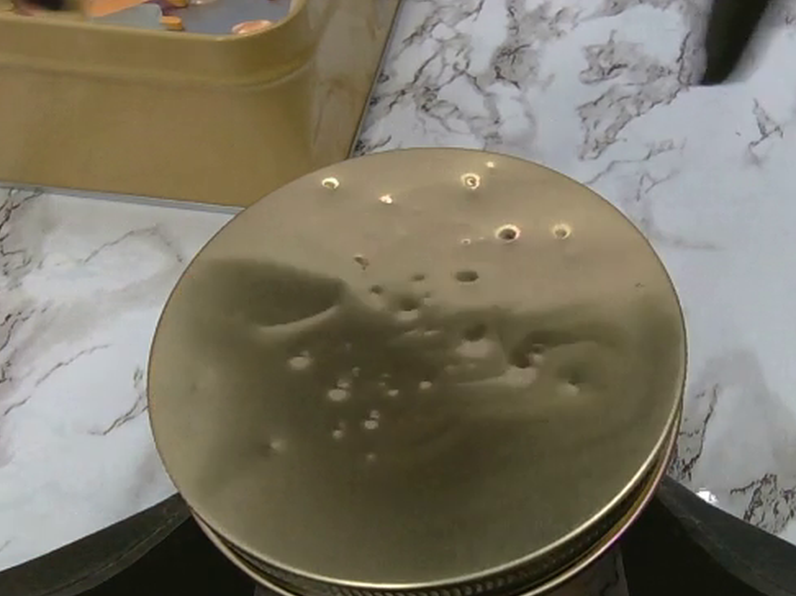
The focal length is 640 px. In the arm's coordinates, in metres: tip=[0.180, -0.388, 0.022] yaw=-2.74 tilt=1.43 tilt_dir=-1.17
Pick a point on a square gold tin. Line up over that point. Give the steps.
Square gold tin: pixel (64, 103)
Where the gripper would land: (446, 471)
Gap right in the picture: about -0.105 m
Gap up in the picture: about 0.093 m
Picture right, in the arm's axes = (cos(yaw), sin(yaw)) = (cos(-2.74), sin(-2.74)) = (-0.920, -0.391)
Picture up, in the arm's axes = (-sin(yaw), cos(yaw)) = (0.391, -0.920)
Move = gap right * picture right + gap up * picture up = -0.105 * (-0.920, -0.391) + 0.093 * (0.391, -0.920) = (0.133, -0.045) m
Goal = tip + move = (0.180, -0.388) + (0.133, -0.045) = (0.313, -0.433) m
Length of the move = sqrt(0.133^2 + (-0.045)^2) = 0.140 m
Lined up before moving (within 0.02 m)? 0.140 >= 0.02, so no
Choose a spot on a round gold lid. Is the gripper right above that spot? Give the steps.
Round gold lid: pixel (416, 362)
Where the gripper would land: (446, 471)
Gap right in the picture: about -0.003 m
Gap up in the picture: about -0.010 m (measured parallel to the ground, though from here the point appears above the landing spot)
Picture right, in the arm's axes = (cos(yaw), sin(yaw)) = (cos(-2.74), sin(-2.74)) = (-0.920, -0.391)
Picture up, in the arm's axes = (-sin(yaw), cos(yaw)) = (0.391, -0.920)
Move = gap right * picture right + gap up * picture up = -0.003 * (-0.920, -0.391) + (-0.010) * (0.391, -0.920) = (-0.001, 0.010) m
Goal = tip + move = (0.180, -0.388) + (-0.001, 0.010) = (0.179, -0.378) m
Length of the move = sqrt((-0.001)^2 + 0.010^2) = 0.010 m
Lined up (within 0.02 m)? 0.010 < 0.02, so yes
